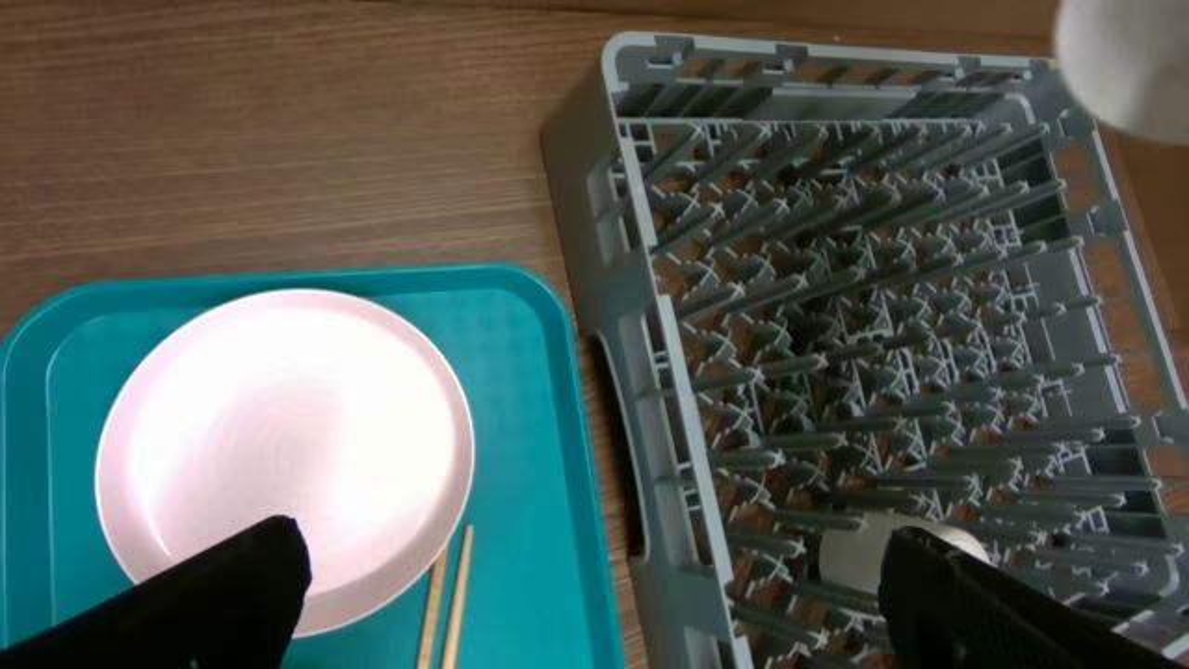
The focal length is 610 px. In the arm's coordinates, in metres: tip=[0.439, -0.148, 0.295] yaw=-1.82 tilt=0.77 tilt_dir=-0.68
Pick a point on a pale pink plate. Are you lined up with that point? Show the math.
Pale pink plate: at (290, 415)
Going straight down, the gripper lands at: (406, 495)
Offset right in the image: about -0.067 m
Offset up in the image: about 0.044 m
Image right, in the arm's axes = (cos(yaw), sin(yaw)) = (cos(-1.82), sin(-1.82)) = (-0.247, -0.969)
Image up, in the arm's axes = (-sin(yaw), cos(yaw)) = (0.969, -0.247)
Move = offset right * image right + offset up * image up = -0.067 * (-0.247, -0.969) + 0.044 * (0.969, -0.247) = (0.059, 0.054) m
Goal = tip + move = (0.439, -0.148) + (0.059, 0.054) = (0.498, -0.094) m
Length of the move = sqrt(0.059^2 + 0.054^2) = 0.080 m
Lined up (within 0.02 m)? 0.080 >= 0.02, so no
